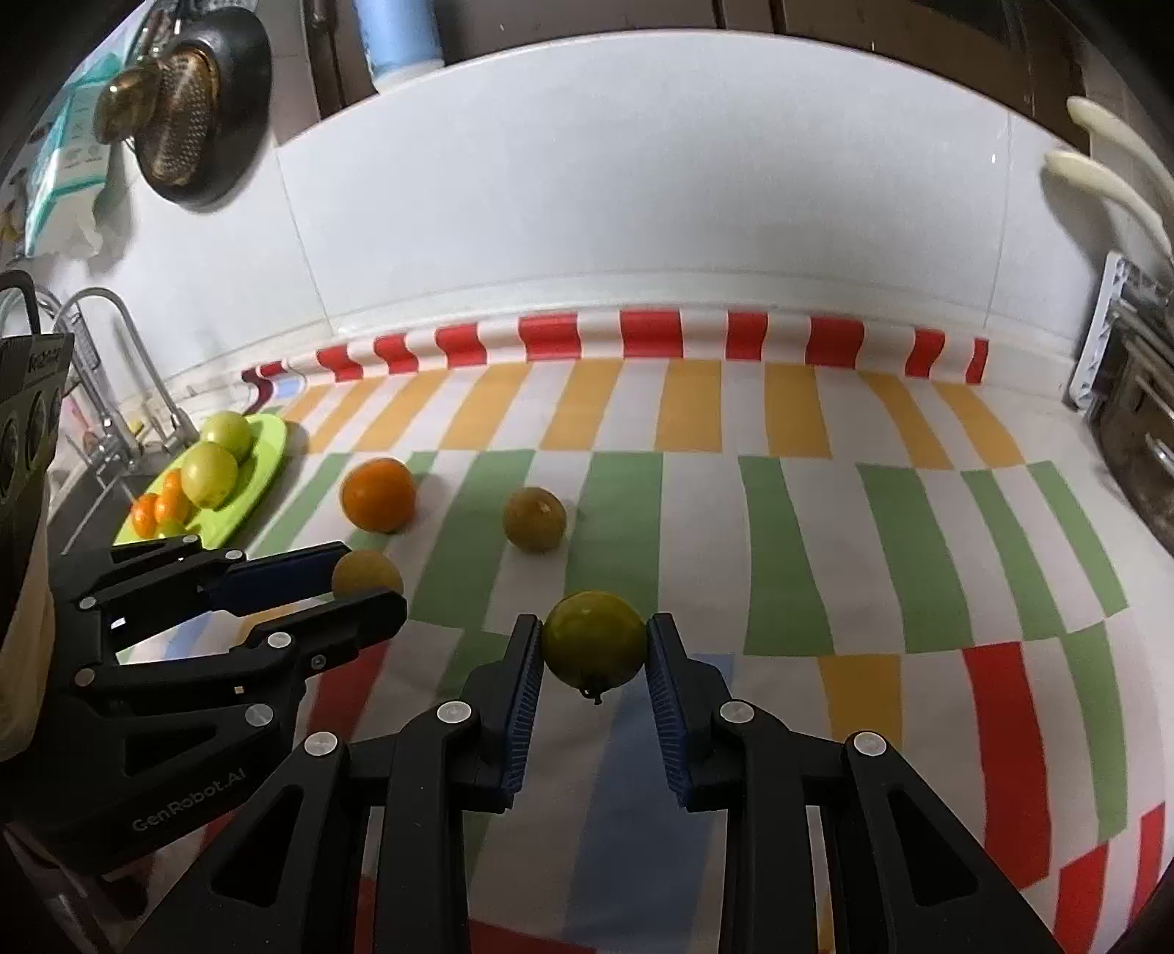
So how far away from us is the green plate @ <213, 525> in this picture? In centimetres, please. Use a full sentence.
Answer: The green plate @ <213, 525> appears at a camera distance of 24.3 centimetres.
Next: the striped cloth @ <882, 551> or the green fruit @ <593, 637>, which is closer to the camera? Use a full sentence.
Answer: Of the two, the striped cloth @ <882, 551> and the green fruit @ <593, 637>, the one nearest the camera is the green fruit.
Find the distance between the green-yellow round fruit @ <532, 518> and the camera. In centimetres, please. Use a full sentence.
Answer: In camera coordinates, the green-yellow round fruit @ <532, 518> has a depth of 19.0 centimetres.
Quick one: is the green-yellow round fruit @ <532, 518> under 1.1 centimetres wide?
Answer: no
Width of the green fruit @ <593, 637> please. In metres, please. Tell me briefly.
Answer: The breadth of the green fruit @ <593, 637> is about 0.027 metres.
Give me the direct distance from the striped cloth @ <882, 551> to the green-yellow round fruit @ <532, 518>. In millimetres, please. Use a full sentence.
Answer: As the crow flies, the striped cloth @ <882, 551> to the green-yellow round fruit @ <532, 518> is 159 millimetres.
